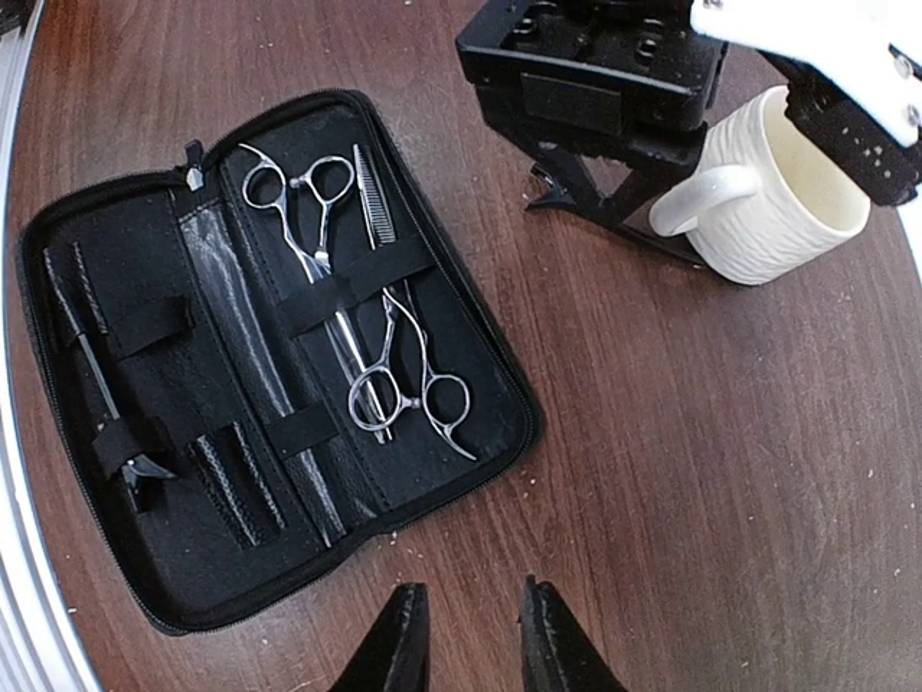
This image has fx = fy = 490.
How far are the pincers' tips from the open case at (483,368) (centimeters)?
14.7
